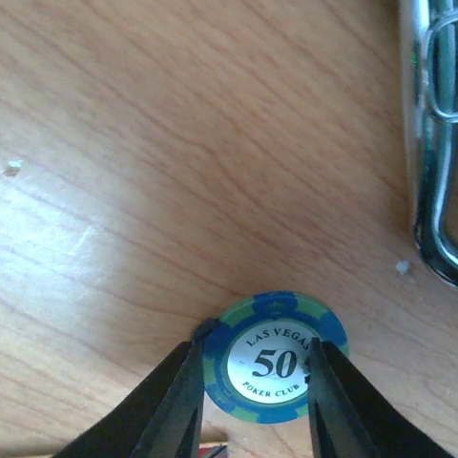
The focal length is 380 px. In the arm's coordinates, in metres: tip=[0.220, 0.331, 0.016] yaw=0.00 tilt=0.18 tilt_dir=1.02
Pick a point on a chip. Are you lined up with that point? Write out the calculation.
Chip: pixel (256, 352)
Spot straight below the gripper: (255, 359)
Offset right in the picture ≈ 0.000 m
Offset up in the picture ≈ 0.002 m
Picture right, in the arm's axes = (cos(yaw), sin(yaw)) = (cos(0.00), sin(0.00)) = (1.000, 0.000)
Picture up, in the arm's axes = (-sin(yaw), cos(yaw)) = (0.000, 1.000)
Move = offset right · picture right + offset up · picture up = 0.000 · (1.000, 0.000) + 0.002 · (0.000, 1.000) = (0.000, 0.002) m
Target = tip + move = (0.220, 0.331) + (0.000, 0.002) = (0.220, 0.333) m
Distance to move = √(0.000² + 0.002²) = 0.002 m
Lined up (within 0.02 m)? 0.002 < 0.02, so yes
